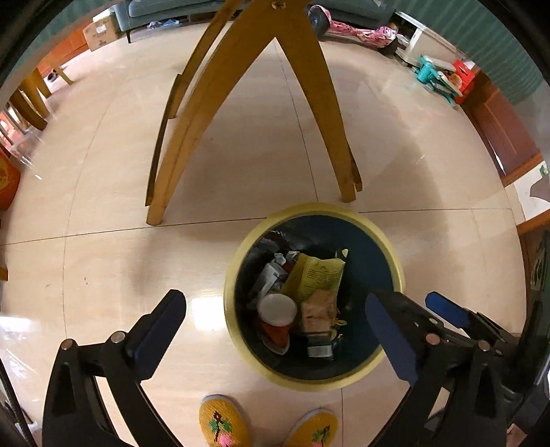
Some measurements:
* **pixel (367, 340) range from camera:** 25.8 centimeters
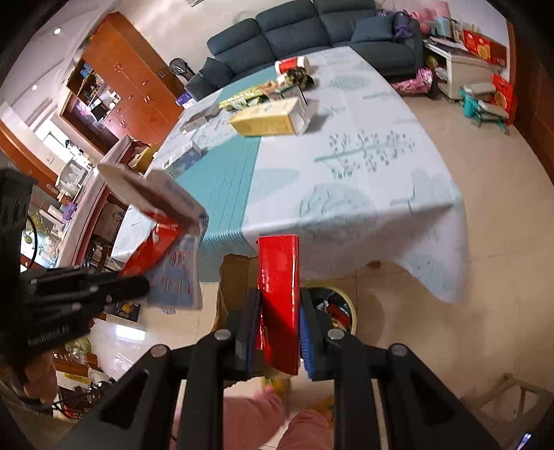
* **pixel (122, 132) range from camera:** 227.5 centimeters
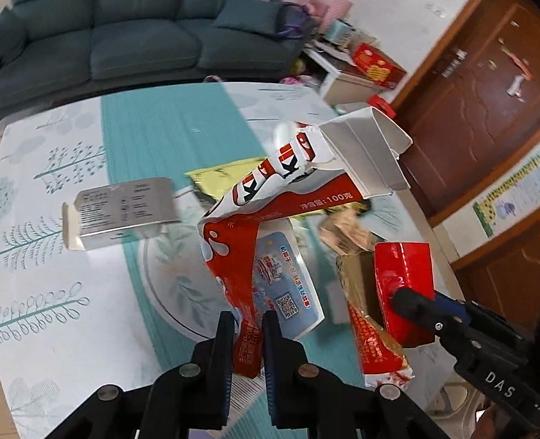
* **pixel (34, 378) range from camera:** 13.8 centimeters
